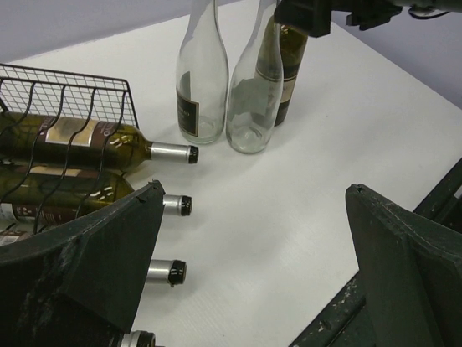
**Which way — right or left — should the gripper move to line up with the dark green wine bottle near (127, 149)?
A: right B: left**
B

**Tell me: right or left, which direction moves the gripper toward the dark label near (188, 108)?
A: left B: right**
A

